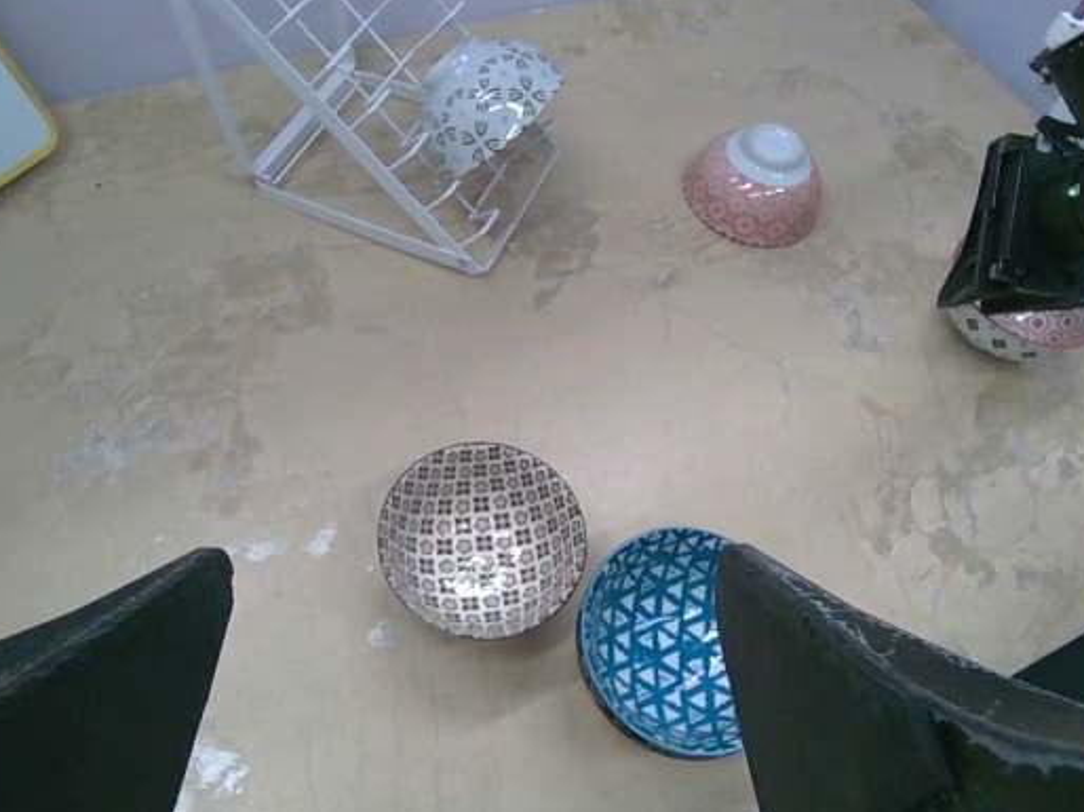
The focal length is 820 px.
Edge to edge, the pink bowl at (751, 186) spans one hundred eight millimetres.
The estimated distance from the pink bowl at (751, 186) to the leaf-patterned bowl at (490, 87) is two hundred thirty-two millimetres.
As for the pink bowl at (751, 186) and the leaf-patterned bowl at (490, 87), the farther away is the pink bowl.
